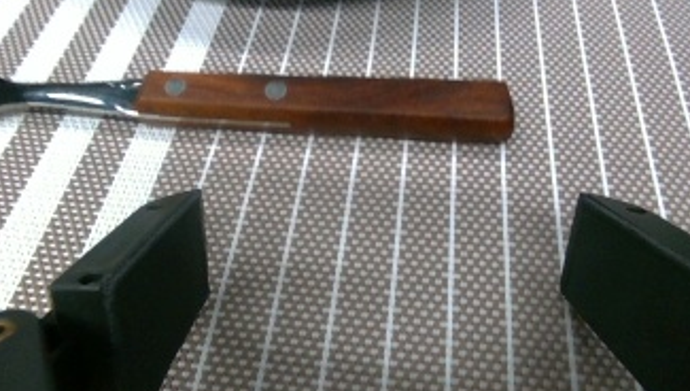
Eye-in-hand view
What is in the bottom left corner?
It is a dark jaw of the gripper.

The spot at (436, 315) and the spot at (419, 66): which of them is farther from the lens?
spot at (419, 66)

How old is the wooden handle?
Can't tell from the photo.

Give the depth of the mat at (400, 262) relative to the camera. Report lengths in inches. Digits only.
4.2

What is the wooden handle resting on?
The wooden handle is on a striped, woven-looking mat or cloth.

